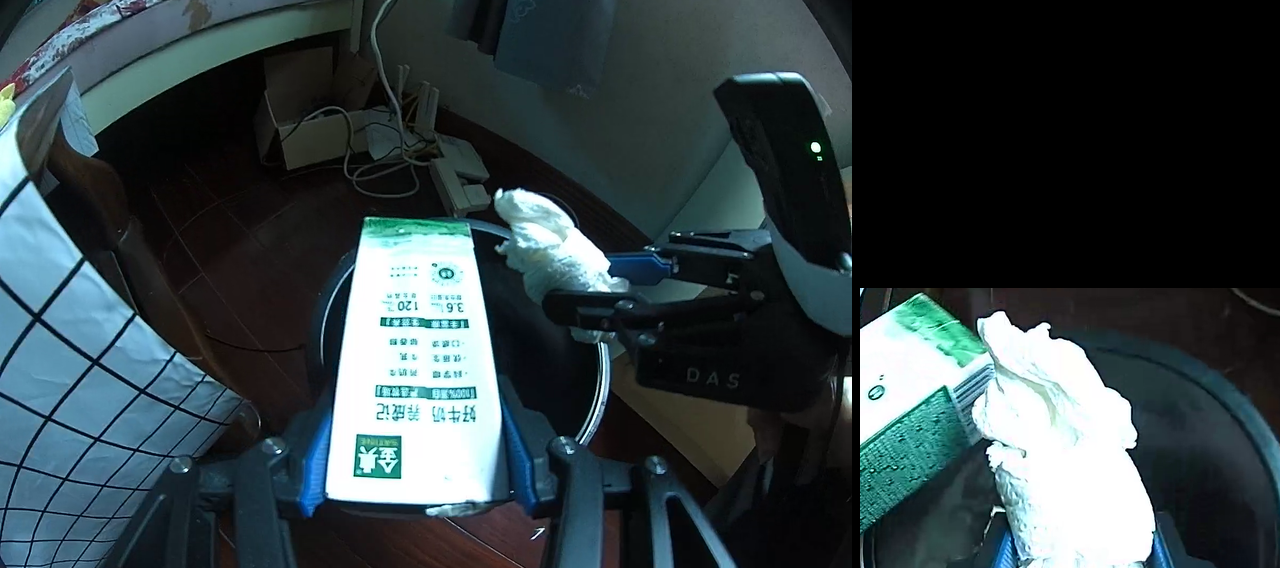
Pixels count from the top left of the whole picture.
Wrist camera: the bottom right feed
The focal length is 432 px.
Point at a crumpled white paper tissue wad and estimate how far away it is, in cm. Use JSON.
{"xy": [1067, 466], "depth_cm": 9.6}
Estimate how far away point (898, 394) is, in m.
0.126
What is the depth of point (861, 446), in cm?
11.6
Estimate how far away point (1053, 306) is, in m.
0.597
